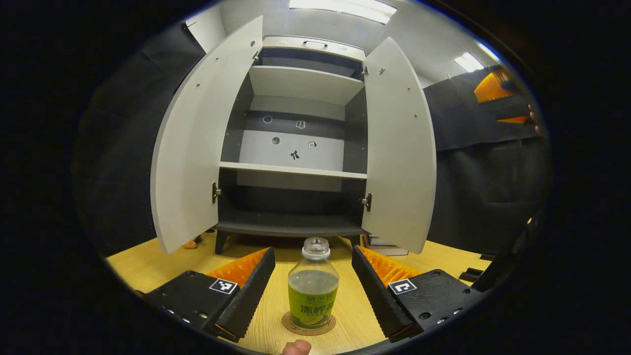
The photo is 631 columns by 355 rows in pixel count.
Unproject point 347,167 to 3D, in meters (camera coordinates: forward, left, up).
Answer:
(0.671, -0.142, 0.060)

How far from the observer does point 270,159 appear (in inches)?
25.74

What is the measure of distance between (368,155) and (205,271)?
619 millimetres

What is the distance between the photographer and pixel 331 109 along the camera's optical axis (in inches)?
28.08

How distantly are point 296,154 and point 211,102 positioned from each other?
460 millimetres

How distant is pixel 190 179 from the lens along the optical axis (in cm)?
23.0

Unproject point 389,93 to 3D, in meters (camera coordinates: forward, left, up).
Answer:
(0.354, -0.217, 0.283)

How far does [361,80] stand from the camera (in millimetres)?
517

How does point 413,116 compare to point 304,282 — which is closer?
point 304,282

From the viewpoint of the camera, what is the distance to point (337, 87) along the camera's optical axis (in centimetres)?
56.1

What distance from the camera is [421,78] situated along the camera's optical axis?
929mm

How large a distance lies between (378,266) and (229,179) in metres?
0.53

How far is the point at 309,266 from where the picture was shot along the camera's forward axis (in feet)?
0.45

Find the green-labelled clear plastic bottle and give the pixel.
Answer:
(313, 298)

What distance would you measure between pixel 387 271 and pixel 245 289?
99mm

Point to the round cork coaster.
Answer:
(309, 331)

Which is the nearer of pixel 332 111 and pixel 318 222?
pixel 318 222

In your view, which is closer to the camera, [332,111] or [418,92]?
[418,92]

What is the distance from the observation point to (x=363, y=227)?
0.46 meters
